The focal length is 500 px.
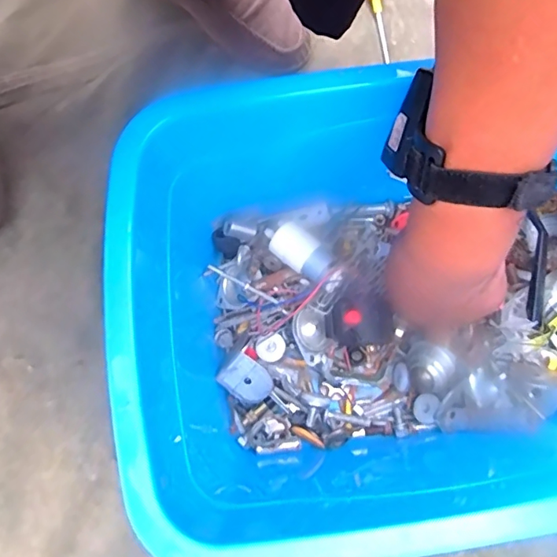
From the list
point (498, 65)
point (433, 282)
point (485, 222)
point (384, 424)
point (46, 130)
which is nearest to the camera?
point (498, 65)

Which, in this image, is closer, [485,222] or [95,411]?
[485,222]

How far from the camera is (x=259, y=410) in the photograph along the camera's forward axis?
46.6 cm

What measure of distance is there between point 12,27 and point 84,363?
389mm

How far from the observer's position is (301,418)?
0.466 m

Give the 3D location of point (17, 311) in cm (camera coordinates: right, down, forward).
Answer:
(-25.0, 3.0, 51.2)

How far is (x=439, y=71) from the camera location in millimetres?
240

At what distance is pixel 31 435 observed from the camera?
491 mm

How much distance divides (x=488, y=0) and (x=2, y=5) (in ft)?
1.925

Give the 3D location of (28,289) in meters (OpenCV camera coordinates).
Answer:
(-0.244, 0.009, 0.519)

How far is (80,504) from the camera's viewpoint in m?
0.480

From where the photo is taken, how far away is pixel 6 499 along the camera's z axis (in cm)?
47.9

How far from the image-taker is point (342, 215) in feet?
1.614

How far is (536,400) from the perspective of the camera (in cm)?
41.3

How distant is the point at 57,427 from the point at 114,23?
1.419 ft

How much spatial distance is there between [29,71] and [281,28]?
0.940 ft

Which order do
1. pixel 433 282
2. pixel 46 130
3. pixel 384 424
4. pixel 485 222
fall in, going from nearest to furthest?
1. pixel 485 222
2. pixel 433 282
3. pixel 384 424
4. pixel 46 130

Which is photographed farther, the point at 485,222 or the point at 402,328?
the point at 402,328

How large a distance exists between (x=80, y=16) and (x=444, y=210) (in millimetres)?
512

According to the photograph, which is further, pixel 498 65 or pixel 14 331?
pixel 14 331

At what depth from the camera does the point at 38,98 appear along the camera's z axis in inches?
22.14

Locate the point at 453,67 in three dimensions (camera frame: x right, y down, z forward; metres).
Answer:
(0.085, -0.103, 0.228)

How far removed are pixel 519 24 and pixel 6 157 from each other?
52.4 centimetres
